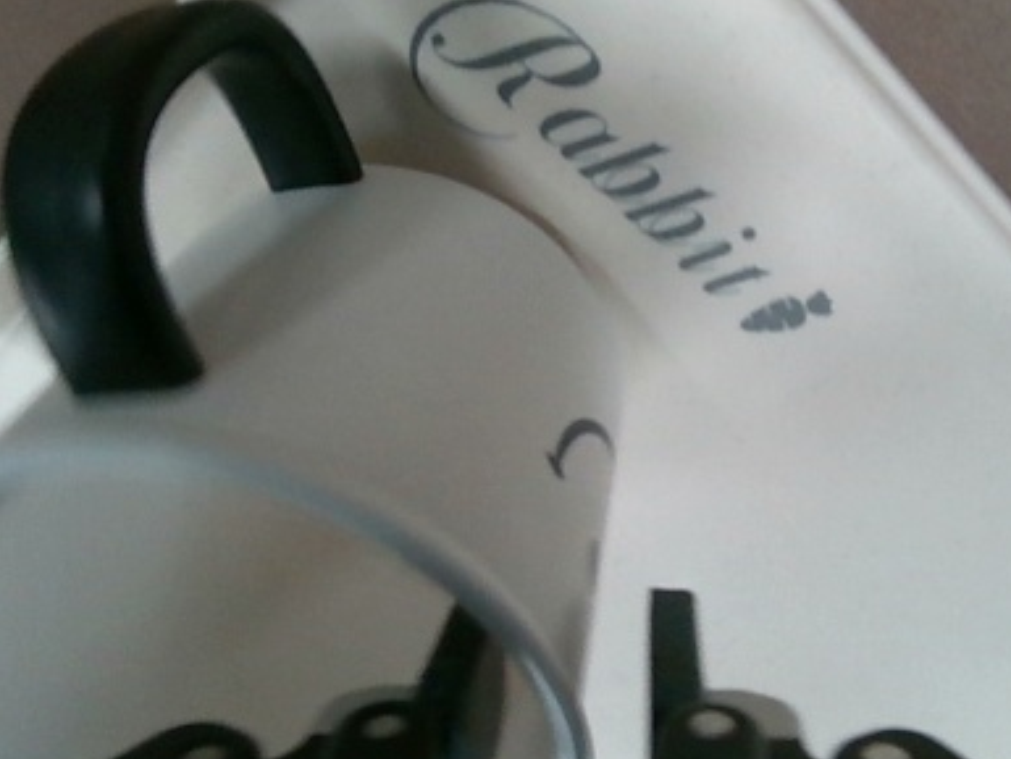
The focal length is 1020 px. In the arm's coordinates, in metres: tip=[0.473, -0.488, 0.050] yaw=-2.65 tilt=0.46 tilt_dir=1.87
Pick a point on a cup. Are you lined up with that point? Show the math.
Cup: pixel (350, 447)
Going straight down, the gripper lands at: (572, 684)
Offset right in the picture: about -0.018 m
Offset up in the picture: about 0.065 m
Picture right, in the arm's axes = (cos(yaw), sin(yaw)) = (cos(-2.65), sin(-2.65)) = (-0.882, -0.472)
Picture up, in the arm's axes = (-sin(yaw), cos(yaw)) = (0.472, -0.882)
Move = offset right * picture right + offset up * picture up = -0.018 * (-0.882, -0.472) + 0.065 * (0.472, -0.882) = (0.047, -0.049) m
Target = tip + move = (0.473, -0.488) + (0.047, -0.049) = (0.520, -0.537) m
Distance to move = sqrt(0.047^2 + (-0.049)^2) = 0.068 m
Lined up (within 0.02 m)? 0.068 >= 0.02, so no
